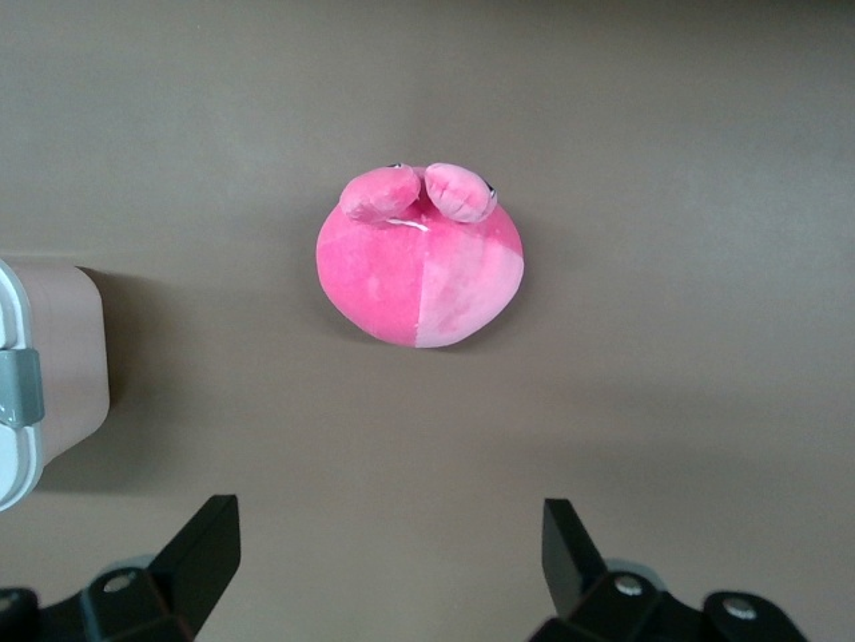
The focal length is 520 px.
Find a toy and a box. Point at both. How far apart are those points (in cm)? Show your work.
Toy: at (417, 266), depth ≈ 40.9 cm
Box: at (55, 361), depth ≈ 43.4 cm
Offset in the image plane ≈ 31.7 cm
Depth offset = 43.4 - 40.9 = 2.5 cm
Straight-line distance = sqrt(offset in the image plane^2 + depth offset^2) = sqrt(31.7^2 + 2.5^2) = 31.8 cm
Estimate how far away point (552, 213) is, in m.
0.503
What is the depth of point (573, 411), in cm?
53.0
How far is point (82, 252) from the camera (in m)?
0.527
